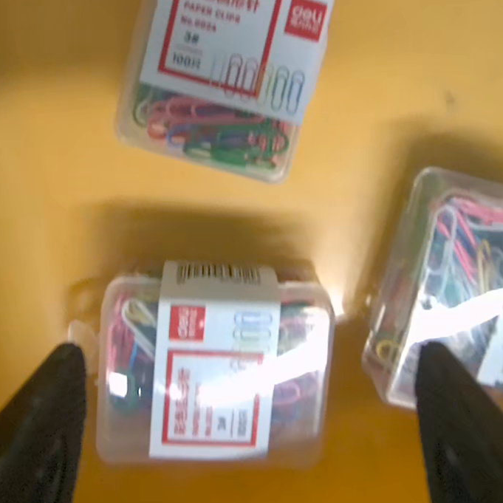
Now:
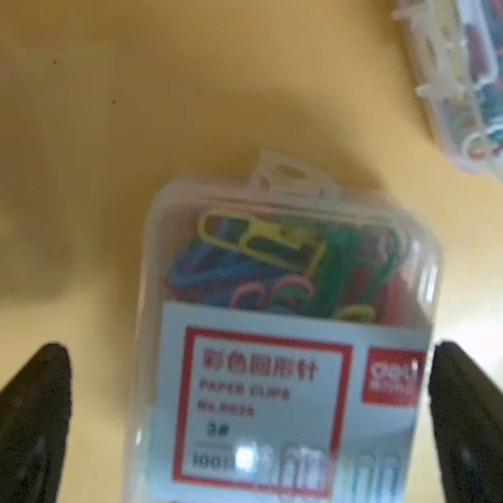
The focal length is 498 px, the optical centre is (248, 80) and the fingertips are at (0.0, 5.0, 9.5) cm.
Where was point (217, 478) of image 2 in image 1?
[187, 73]
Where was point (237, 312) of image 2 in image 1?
out of view
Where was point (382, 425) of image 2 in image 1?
[295, 51]
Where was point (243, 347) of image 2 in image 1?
out of view
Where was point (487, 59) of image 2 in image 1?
out of view
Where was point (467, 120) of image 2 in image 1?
out of view
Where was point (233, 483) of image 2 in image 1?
[196, 78]
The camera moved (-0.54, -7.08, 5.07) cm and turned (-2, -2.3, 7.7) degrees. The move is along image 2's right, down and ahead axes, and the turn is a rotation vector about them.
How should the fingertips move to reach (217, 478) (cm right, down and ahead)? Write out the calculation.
Match in image 1: (187, 73)
Lens distortion: small
Without the rotation = (187, 73) rotated by (2, 2.3, -7.7) degrees = (206, 63)
Parallax in y = 63 - 478 = -415 px
Pixels from centre = 63 - 80 = -17 px
Depth = (focal length * move down - pixels from centre * move ahead) / parallax = (498 * (-7.08) - (-17) * 5.07) / (-415) = (-3525.84 - (-86.19)) / (-415) = -3439.65 / (-415) = 8.3 cm
Right of the camera ~ -0.5 cm
Down from the camera ~ 6.2 cm
Offset = (right, down, depth) - fingertips = (-0.5, 6.2, 8.3) - (0.0, 5.0, 9.5) = (-0.5, 1.2, -1.2) cm
Between the fingers? yes
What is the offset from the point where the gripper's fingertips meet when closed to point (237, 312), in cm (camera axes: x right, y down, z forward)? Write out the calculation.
Match in image 1: out of view, so can't triangulate
Depth by eye ~ 8.5 cm
Right of the camera ~ -0.2 cm
Down from the camera ~ 3.7 cm
Offset = (right, down, depth) - fingertips = (-0.2, 3.7, 8.5) - (0.0, 5.0, 9.5) = (-0.2, -1.3, -1.0) cm
Between the fingers? maybe
